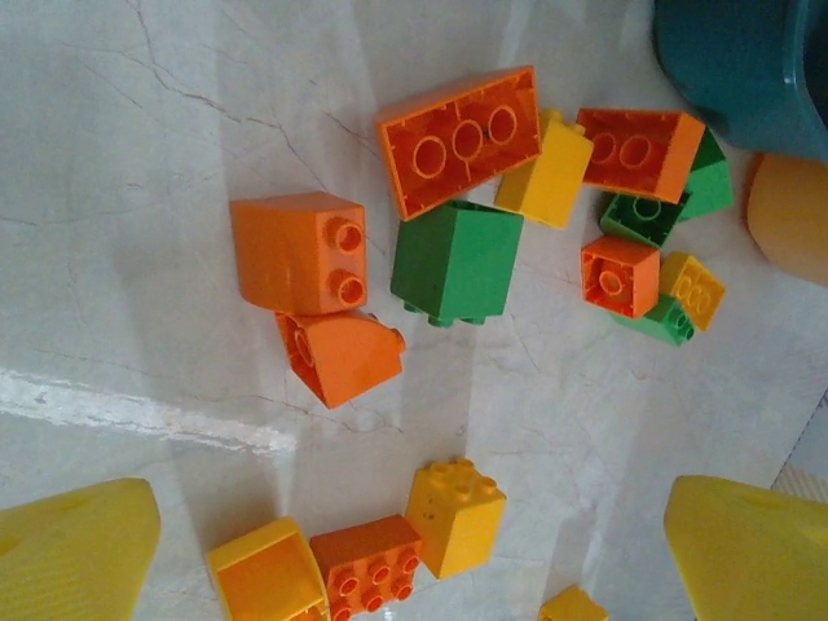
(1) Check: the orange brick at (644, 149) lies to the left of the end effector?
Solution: No
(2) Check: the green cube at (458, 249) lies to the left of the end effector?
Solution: No
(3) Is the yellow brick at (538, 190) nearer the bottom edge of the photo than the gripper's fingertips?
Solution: No
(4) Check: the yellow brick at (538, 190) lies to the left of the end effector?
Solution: No
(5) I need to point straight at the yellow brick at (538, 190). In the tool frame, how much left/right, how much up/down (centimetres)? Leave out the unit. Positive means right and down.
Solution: [5.3, -2.7]
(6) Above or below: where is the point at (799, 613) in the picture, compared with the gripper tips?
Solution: Below
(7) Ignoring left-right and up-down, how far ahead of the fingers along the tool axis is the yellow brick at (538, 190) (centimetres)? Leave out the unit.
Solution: 13.8
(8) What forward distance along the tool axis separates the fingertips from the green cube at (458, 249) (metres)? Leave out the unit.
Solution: 0.094
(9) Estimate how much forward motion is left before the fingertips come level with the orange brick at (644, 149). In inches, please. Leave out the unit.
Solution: 5.7
